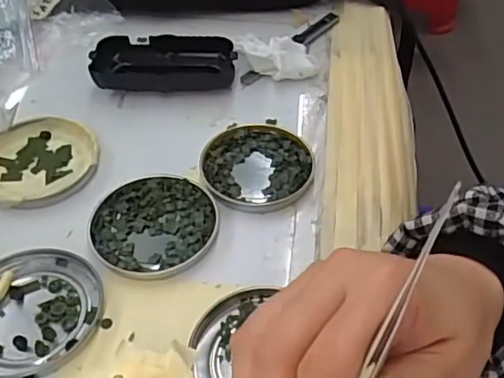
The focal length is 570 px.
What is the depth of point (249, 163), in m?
0.40
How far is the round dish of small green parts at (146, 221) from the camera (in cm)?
36.9
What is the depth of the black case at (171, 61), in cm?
46.6
